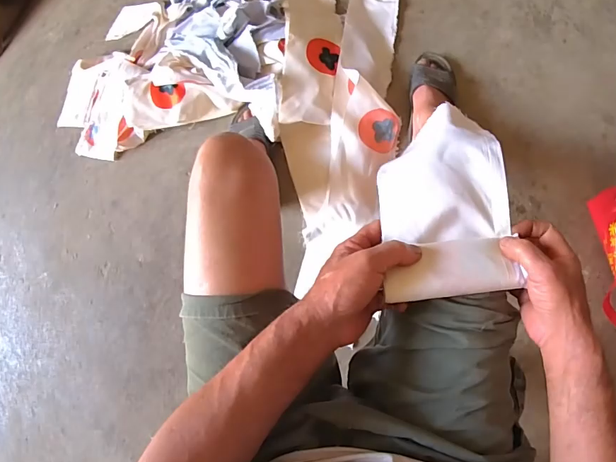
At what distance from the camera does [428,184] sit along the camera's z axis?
415 millimetres

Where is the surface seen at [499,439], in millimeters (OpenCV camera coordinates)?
(184, 208, 365)

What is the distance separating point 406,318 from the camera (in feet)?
1.386

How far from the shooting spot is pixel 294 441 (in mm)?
380

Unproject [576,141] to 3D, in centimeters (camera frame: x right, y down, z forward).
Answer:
(58.9, -22.6, 83.9)

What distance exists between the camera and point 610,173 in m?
0.825

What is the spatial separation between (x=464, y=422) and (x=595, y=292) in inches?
24.31

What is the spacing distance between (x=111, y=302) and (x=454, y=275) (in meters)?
0.829

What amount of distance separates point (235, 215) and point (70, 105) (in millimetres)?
912

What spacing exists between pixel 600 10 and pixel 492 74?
0.475m

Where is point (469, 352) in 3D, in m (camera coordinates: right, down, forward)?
(0.150, 0.115, 0.378)

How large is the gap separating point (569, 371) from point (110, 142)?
3.349ft

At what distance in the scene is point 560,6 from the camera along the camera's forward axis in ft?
3.088

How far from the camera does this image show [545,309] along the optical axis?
0.345 metres

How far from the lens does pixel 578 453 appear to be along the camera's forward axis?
0.979 ft

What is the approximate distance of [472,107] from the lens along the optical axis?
2.925 ft

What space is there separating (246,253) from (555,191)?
71.6 cm

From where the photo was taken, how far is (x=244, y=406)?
0.333 m
